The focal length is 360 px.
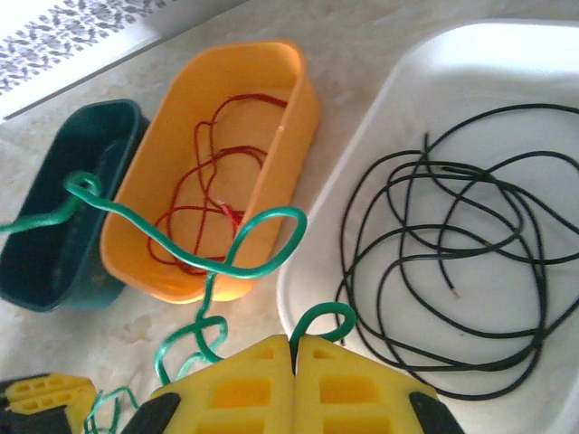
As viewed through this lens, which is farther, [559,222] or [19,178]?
[19,178]

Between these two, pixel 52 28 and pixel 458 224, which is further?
pixel 52 28

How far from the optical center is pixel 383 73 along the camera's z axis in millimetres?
333

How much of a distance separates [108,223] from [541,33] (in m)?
0.366

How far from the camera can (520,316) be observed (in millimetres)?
216

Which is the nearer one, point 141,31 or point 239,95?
point 239,95

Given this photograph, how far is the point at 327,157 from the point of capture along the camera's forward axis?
32.9cm

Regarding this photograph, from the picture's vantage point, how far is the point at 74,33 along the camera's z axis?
1.806ft

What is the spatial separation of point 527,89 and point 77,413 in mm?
429

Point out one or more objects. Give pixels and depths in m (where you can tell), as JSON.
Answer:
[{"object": "black wire coil", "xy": [541, 289]}, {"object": "white plastic tray", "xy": [543, 55], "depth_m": 0.220}, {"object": "orange plastic tub", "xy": [303, 117], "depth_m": 0.305}]

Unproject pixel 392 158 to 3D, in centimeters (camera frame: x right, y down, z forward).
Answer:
(8.2, -5.0, 28.4)

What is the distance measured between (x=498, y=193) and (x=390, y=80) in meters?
0.109

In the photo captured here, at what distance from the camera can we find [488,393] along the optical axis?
0.211 m

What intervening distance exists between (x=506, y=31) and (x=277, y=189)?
188 mm

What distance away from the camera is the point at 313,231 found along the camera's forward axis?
9.45 inches

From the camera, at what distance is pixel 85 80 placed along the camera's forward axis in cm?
62.0

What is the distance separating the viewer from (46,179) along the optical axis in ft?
1.443

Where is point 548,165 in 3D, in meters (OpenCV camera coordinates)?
(0.176, -0.037, 0.239)
